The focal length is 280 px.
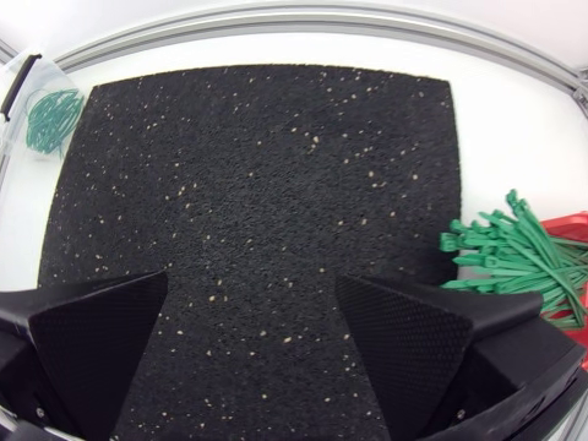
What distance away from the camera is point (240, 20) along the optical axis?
1.106ft

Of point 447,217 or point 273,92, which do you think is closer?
point 447,217

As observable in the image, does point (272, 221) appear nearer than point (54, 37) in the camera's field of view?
Yes

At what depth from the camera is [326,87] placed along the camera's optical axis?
0.311 meters

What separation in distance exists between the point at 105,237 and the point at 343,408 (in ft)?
1.190

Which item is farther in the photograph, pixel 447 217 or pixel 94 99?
pixel 94 99

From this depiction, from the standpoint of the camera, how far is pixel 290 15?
0.323 meters

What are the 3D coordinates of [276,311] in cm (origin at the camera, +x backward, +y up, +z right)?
(-27.1, -9.2, -1.6)

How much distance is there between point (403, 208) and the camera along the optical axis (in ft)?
0.897

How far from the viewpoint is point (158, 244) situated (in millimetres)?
302

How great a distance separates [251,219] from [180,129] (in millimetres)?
161

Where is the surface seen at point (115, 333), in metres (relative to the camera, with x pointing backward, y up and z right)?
(-0.062, -0.033, -0.049)

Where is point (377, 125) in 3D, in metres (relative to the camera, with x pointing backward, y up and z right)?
(-0.294, 0.105, 0.098)

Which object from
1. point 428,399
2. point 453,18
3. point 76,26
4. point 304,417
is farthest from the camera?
point 76,26

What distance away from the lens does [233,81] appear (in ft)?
1.091

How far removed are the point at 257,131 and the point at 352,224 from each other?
151 mm

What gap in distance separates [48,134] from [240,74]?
352 millimetres

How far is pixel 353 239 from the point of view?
275mm

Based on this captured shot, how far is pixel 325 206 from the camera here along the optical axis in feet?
0.936

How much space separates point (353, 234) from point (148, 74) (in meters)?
0.396

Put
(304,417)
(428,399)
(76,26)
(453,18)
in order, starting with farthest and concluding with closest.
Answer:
1. (76,26)
2. (453,18)
3. (304,417)
4. (428,399)

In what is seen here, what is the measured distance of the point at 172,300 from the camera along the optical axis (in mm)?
287

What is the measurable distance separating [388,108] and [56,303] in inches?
13.27
